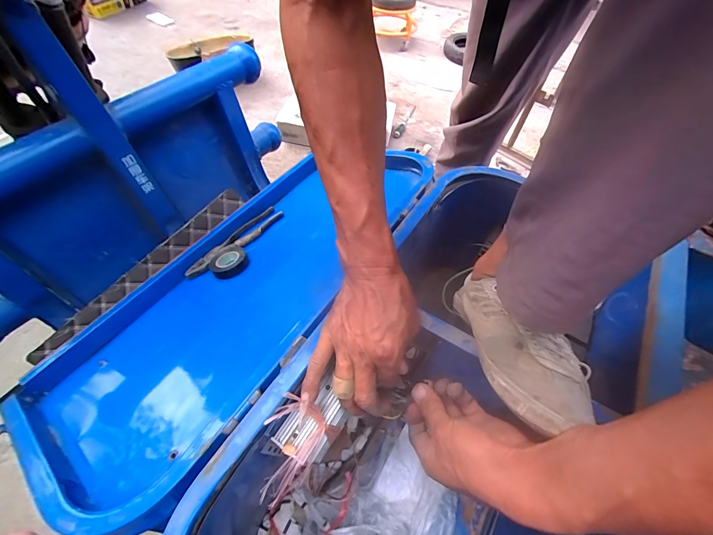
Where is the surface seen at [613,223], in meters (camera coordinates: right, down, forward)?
(0.153, -0.026, 0.193)

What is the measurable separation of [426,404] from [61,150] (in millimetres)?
598

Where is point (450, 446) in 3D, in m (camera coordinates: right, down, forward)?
(0.083, 0.159, 0.289)

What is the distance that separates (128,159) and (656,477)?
691 mm

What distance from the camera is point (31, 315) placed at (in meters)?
0.50

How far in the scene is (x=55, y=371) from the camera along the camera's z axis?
42.1 centimetres

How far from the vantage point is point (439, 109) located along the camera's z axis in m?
1.51

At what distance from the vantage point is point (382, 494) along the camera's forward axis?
490mm

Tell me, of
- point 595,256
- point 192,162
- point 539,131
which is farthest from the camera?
point 539,131

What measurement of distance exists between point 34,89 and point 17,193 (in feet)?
0.48

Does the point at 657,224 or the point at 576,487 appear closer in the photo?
the point at 657,224

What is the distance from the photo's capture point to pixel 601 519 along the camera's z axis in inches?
8.00

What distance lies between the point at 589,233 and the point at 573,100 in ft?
0.30

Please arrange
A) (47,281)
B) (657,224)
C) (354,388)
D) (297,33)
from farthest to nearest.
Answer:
1. (47,281)
2. (354,388)
3. (297,33)
4. (657,224)

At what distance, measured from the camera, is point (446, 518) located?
462 millimetres

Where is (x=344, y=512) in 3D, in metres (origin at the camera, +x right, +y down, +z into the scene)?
(-0.016, 0.329, 0.436)

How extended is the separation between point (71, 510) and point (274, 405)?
18.4 cm

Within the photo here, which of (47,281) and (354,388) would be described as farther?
(47,281)

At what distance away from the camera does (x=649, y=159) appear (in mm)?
174

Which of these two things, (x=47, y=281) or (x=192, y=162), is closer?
(x=47, y=281)

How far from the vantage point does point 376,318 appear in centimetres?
31.8

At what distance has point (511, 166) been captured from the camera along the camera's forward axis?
1271 millimetres

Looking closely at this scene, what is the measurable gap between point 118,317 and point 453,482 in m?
0.48
